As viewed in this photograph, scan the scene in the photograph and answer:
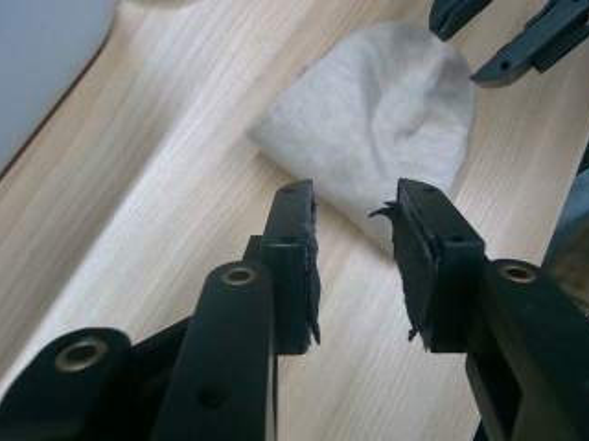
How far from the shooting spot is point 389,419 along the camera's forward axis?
0.161 meters

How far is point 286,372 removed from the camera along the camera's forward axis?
0.162 m

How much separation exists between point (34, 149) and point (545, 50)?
199mm

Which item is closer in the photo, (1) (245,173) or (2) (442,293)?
(2) (442,293)

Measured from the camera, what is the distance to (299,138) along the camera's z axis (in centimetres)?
15.1

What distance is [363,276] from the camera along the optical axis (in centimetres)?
17.3

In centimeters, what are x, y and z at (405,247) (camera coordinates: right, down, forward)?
(2.8, 0.7, 9.9)

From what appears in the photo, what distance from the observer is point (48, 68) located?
15.8 cm

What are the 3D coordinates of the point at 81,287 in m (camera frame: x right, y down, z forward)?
(-0.083, 0.026, 0.164)

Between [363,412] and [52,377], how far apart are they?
0.133 m

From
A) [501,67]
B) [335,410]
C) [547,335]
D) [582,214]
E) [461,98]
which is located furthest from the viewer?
[582,214]

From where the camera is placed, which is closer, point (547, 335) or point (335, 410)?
point (547, 335)

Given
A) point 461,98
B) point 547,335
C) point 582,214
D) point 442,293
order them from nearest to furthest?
point 547,335 → point 442,293 → point 461,98 → point 582,214

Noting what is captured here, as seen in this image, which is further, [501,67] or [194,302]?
[194,302]

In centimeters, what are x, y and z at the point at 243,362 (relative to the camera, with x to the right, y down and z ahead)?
(-0.7, 2.0, 5.7)

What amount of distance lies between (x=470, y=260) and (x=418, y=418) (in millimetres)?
114

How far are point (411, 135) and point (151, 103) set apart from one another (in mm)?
116

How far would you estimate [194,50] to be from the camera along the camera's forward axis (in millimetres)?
189

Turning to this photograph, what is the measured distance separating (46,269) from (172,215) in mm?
51

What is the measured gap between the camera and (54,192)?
171 millimetres

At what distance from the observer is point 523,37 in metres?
0.128

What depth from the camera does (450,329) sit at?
0.083m

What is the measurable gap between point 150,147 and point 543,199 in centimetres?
18.6
